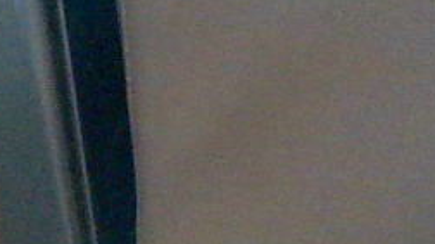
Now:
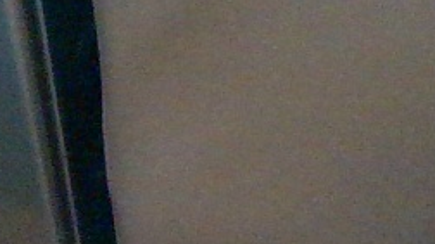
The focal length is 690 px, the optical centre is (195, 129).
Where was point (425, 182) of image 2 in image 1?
out of view
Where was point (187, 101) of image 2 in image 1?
[221, 214]
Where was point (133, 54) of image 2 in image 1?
[170, 171]
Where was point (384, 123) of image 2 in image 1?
[415, 236]
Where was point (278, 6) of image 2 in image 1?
[314, 130]
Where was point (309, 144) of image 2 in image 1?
out of view
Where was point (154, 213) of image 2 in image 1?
out of view
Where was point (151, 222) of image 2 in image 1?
out of view
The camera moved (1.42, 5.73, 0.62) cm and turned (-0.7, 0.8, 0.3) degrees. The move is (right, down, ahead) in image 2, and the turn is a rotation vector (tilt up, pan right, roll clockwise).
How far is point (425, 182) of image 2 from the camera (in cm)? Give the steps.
Match in image 1: out of view, so can't triangulate
Estimated depth ≈ 39.9 cm
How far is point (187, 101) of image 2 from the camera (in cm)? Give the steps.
Match in image 1: (221, 214)
Lens distortion: small
Without the rotation = (221, 214) rotated by (0.7, -0.8, -0.3) degrees = (212, 205)
Shift in y = 205 − 101 = 104 px
Pixels from centre = 205 − 129 = 76 px
Depth = (focal length × move down − pixels from centre × move ahead) ÷ shift = (690 × 5.73 − 76 × 0.62) ÷ 104 = (3953.7 − 47.12) ÷ 104 = 3906.58 ÷ 104 = 37.6 cm
